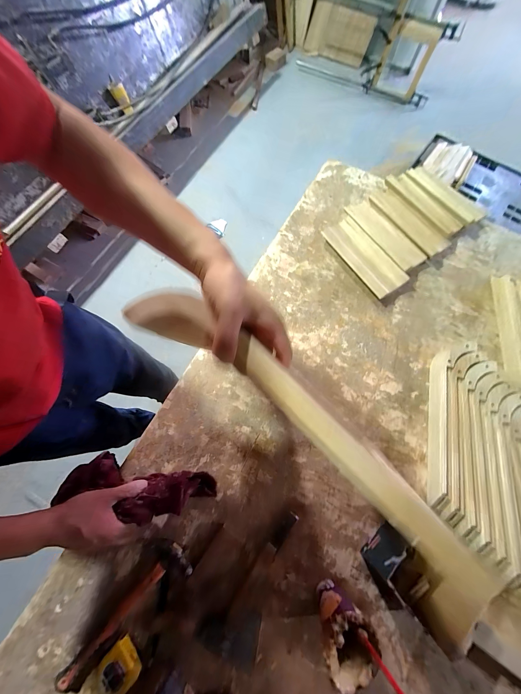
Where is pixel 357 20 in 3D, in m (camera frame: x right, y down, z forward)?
(0.649, -2.198, 1.653)

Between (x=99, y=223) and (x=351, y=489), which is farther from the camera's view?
(x=99, y=223)

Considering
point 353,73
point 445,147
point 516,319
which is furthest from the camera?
point 353,73

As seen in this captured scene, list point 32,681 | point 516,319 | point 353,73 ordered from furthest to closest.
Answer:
point 353,73, point 516,319, point 32,681

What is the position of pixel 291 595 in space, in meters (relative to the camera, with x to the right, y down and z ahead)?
(0.063, 0.506, 0.495)

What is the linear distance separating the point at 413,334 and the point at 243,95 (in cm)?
230.1

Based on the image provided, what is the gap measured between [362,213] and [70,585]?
1178mm

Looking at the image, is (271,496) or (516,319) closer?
(271,496)

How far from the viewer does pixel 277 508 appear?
54.0 cm

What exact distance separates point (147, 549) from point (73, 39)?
1.98 meters

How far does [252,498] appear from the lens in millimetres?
550

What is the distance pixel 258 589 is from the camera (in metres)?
0.49

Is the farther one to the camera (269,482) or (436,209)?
(436,209)

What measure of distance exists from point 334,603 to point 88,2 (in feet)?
7.35

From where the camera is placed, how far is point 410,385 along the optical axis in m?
0.63

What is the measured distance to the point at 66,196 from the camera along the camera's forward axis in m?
1.17

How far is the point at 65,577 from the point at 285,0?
9.962 ft

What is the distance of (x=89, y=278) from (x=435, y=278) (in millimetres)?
1795

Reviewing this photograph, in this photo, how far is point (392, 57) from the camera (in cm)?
172.6

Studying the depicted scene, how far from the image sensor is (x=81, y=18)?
1.07 meters

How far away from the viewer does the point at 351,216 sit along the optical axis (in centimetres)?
75.6

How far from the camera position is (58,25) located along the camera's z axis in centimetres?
104.0

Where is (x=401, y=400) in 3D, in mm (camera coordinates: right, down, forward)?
(355, 135, 618)
